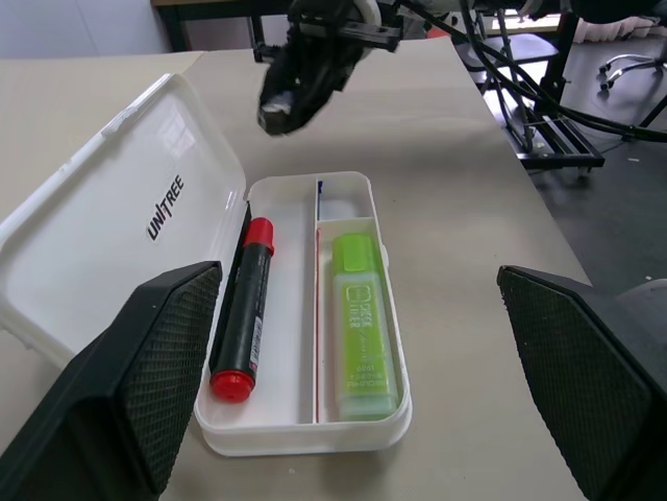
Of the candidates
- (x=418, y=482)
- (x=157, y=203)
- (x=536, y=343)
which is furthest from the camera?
(x=157, y=203)

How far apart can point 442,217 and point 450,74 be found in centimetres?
30.8

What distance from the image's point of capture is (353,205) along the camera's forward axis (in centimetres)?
27.9

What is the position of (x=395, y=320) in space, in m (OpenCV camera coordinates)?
(0.028, 0.030, 0.182)

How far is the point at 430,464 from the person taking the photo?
0.146 meters

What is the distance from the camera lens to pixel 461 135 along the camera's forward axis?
1.185ft

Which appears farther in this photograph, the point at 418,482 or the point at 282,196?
the point at 282,196

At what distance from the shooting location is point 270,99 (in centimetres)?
25.2

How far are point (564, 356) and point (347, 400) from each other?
0.335 feet

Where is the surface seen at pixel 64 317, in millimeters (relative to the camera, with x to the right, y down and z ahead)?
(-80, 19, 121)

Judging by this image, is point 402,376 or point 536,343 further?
point 402,376

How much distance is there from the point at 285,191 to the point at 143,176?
11.8 cm

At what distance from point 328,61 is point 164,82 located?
9.7 cm

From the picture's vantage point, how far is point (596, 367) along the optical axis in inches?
2.58

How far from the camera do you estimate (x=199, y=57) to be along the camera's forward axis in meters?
0.667

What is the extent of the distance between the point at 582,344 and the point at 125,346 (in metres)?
0.075

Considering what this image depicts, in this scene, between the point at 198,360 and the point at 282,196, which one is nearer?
the point at 198,360

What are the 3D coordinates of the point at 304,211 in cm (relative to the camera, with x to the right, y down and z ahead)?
(-1.9, -2.8, 27.8)

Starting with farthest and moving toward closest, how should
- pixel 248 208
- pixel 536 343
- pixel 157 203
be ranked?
pixel 248 208
pixel 157 203
pixel 536 343

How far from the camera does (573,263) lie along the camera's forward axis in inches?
8.85

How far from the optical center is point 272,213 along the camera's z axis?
27.8cm

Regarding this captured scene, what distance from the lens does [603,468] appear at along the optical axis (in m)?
0.064

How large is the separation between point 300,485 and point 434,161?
25.6cm
